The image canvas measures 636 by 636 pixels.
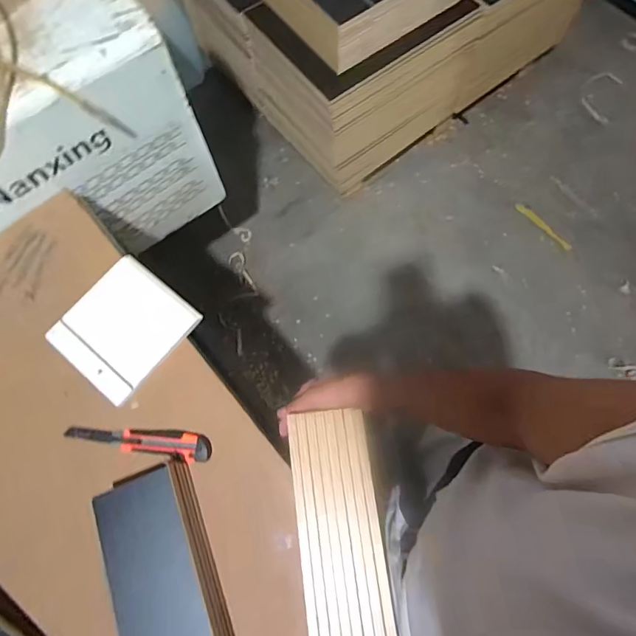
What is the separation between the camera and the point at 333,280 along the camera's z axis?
165.6 cm

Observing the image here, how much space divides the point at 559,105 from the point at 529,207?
0.54 metres

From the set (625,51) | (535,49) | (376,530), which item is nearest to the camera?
(376,530)

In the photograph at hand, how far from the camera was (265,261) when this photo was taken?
1727 millimetres

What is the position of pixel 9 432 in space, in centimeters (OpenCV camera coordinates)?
(-55.9, 20.8, 77.6)

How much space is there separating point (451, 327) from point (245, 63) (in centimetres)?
122.0

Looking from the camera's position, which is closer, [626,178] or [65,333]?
[65,333]

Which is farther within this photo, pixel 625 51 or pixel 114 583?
pixel 625 51

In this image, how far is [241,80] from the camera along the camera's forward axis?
170.8cm

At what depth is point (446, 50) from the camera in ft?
5.09

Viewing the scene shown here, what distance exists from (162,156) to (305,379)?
2.989 feet

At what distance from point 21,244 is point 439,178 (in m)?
1.54

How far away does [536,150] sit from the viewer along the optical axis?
1.94 meters

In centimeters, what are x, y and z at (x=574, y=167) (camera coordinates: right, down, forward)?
(116.6, -68.3, 195.1)

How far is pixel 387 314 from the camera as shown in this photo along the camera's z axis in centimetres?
156.5

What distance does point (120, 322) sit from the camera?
736 millimetres

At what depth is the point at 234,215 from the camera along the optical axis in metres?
1.80

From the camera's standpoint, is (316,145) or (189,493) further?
(316,145)

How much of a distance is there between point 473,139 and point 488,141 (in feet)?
0.25

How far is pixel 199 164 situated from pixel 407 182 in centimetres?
100.8

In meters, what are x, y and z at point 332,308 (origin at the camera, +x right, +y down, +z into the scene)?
(0.055, -0.035, 1.633)

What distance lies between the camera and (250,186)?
1832 millimetres

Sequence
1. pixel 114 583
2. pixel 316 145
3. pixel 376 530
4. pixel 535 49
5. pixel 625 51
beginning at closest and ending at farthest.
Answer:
pixel 376 530
pixel 114 583
pixel 316 145
pixel 535 49
pixel 625 51
